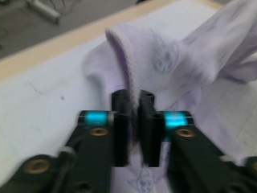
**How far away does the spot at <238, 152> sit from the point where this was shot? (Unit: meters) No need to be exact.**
0.24

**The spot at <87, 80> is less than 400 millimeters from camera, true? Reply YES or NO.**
YES.

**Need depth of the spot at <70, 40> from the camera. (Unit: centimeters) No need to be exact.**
36

